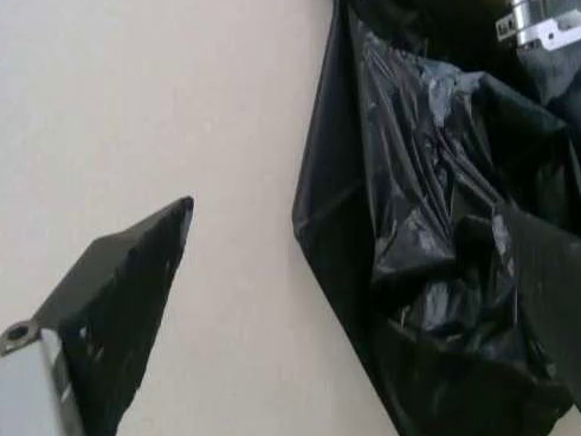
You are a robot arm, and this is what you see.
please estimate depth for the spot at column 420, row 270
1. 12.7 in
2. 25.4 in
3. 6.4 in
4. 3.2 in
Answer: 1
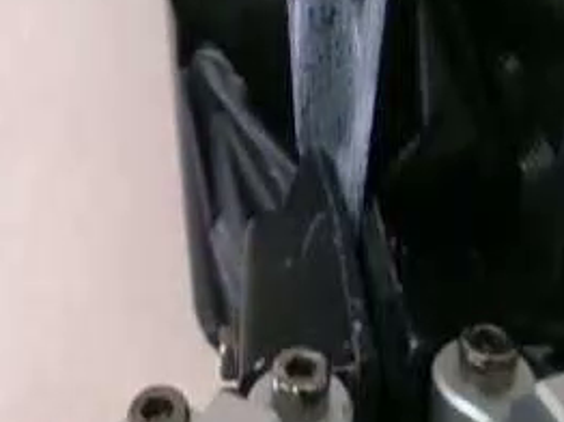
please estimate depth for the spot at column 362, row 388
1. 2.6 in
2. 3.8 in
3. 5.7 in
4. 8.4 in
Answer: 2
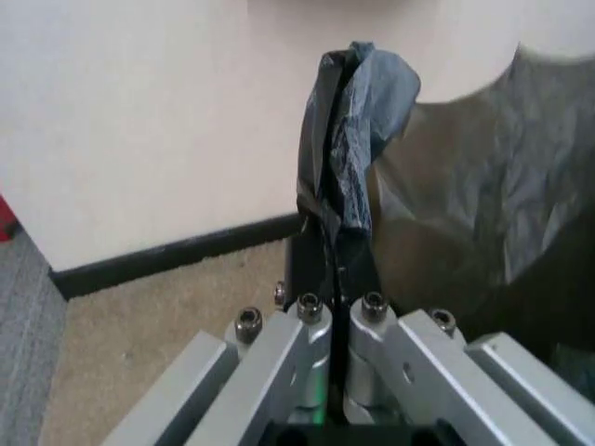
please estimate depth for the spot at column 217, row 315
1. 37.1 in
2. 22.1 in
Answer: 2
